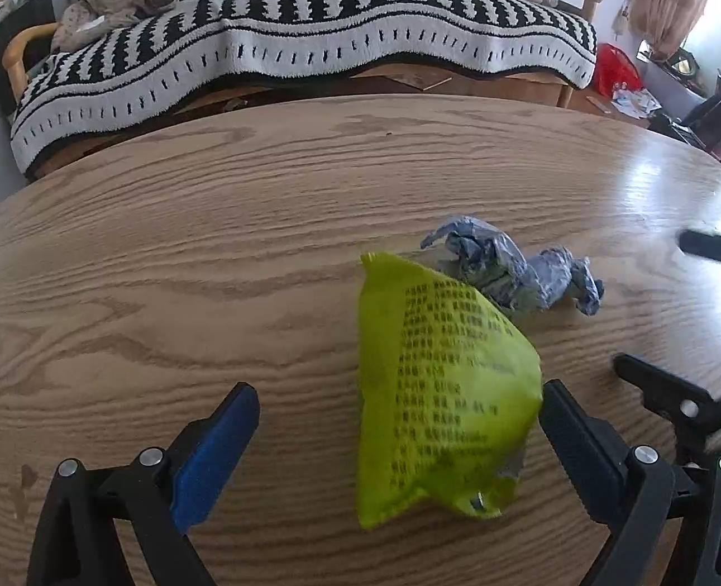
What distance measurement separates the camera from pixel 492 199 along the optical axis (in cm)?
19.7

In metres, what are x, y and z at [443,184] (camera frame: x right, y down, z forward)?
(0.051, -0.068, 0.203)

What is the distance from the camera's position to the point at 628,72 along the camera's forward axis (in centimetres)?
131.1

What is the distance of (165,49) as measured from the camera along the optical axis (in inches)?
19.04

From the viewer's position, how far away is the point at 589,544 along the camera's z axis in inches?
3.61

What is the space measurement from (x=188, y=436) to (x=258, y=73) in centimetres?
72.4

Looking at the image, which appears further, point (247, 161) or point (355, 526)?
point (247, 161)

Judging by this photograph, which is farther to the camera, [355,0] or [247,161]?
[355,0]

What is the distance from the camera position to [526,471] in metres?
0.114

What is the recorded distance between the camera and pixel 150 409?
127 millimetres

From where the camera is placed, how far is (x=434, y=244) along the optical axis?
0.176m

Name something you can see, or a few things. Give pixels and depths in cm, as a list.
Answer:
- round wooden table [170, 272]: 16.7 cm
- lime-green snack wrapper [444, 389]: 7.8 cm
- black-and-white striped blanket [304, 37]: 55.9 cm
- crumpled blue-and-white wrapper [516, 272]: 12.4 cm

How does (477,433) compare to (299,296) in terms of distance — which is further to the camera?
(299,296)

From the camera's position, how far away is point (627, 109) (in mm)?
1404

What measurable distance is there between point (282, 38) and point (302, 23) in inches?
2.01

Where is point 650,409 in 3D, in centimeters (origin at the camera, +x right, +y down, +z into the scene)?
(12.6, 5.3, 10.5)

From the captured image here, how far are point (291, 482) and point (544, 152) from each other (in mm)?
281

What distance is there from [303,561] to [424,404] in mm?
85
